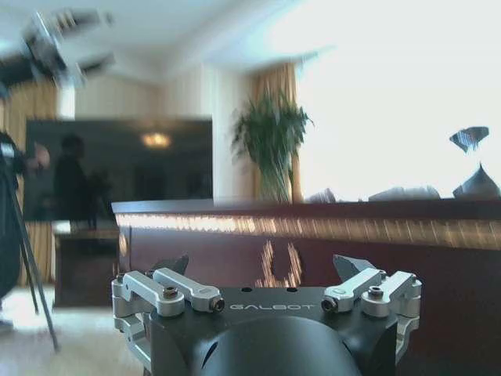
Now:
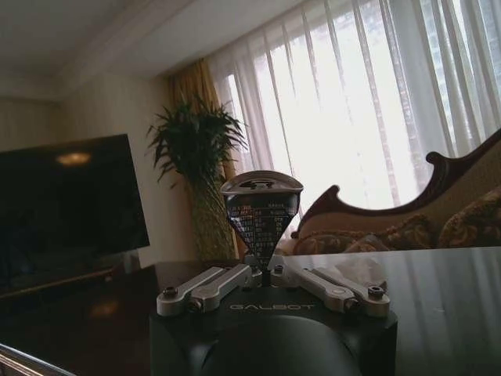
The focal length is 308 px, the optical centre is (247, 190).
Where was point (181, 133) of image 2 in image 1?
[261, 122]
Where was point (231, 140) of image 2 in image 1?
[303, 136]
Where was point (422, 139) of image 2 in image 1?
out of view
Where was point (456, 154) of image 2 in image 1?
out of view
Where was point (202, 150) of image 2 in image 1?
[277, 141]
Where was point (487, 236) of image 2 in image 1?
out of view
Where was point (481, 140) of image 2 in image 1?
out of view
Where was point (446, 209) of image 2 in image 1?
out of view
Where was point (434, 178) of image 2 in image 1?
out of view
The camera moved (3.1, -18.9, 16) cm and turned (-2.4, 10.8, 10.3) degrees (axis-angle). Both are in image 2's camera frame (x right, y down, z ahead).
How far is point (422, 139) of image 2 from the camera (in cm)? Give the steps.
Match in image 1: out of view, so can't triangulate
Estimated depth ≈ 205.2 cm
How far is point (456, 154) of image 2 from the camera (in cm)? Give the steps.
Match in image 1: out of view, so can't triangulate
Estimated depth ≈ 195.0 cm
